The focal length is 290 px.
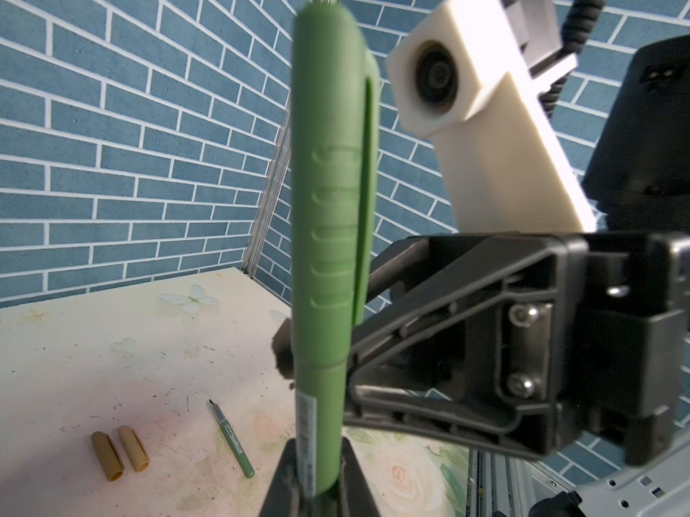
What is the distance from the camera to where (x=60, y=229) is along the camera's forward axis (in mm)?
419

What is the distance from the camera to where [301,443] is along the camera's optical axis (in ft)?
0.216

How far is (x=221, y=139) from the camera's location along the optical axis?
61.5cm

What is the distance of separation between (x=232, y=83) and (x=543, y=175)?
634 mm

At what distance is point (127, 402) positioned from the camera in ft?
1.154

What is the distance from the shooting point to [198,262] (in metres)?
0.702

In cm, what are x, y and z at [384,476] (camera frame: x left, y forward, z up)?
(-6.0, 43.5, -31.7)

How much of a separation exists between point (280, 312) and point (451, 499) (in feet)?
1.594

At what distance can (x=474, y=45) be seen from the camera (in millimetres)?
91

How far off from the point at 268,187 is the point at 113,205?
0.392 meters

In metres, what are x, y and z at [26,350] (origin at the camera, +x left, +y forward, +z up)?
(0.442, 0.349, -0.117)

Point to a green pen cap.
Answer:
[329, 156]

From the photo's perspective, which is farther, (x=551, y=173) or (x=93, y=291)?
(x=93, y=291)

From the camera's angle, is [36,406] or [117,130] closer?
[36,406]

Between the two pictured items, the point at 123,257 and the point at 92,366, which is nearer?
the point at 92,366

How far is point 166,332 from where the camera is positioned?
1.606 feet

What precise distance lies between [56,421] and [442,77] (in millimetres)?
480

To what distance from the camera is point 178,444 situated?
0.337m
